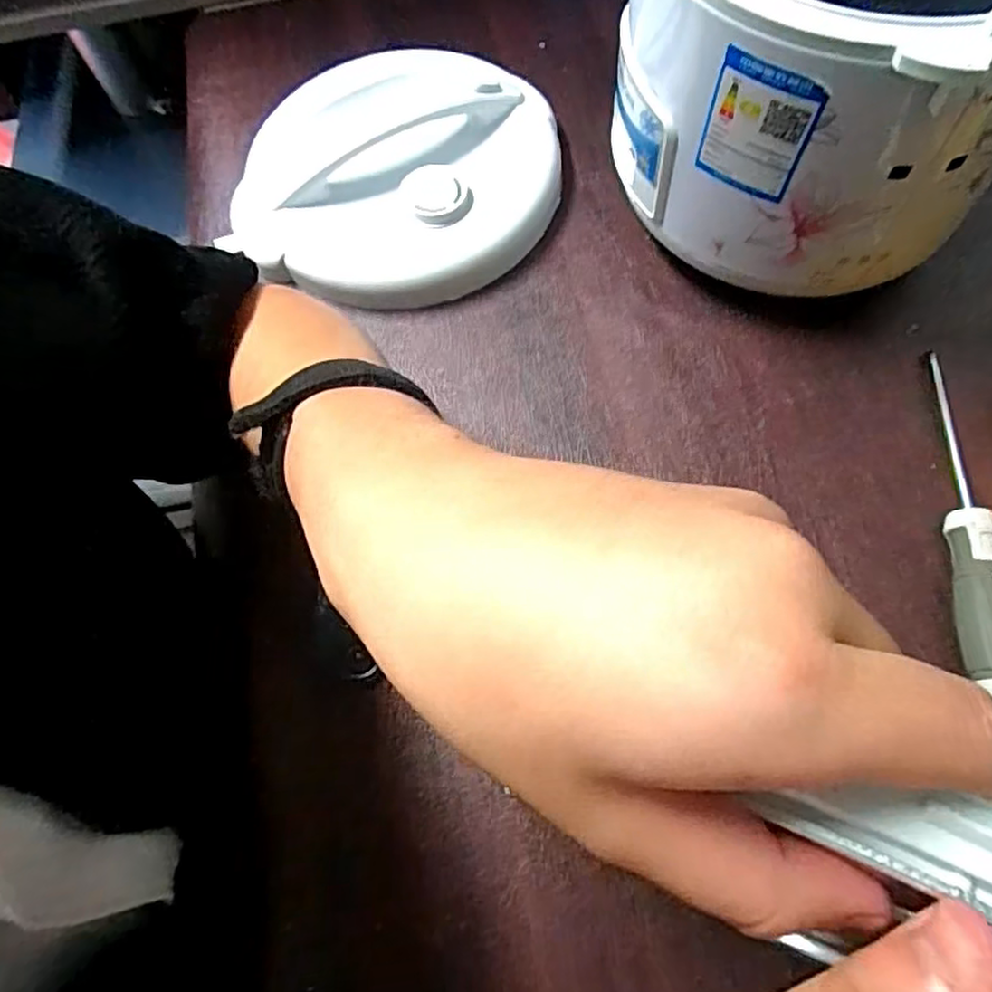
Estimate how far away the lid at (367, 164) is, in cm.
44.3
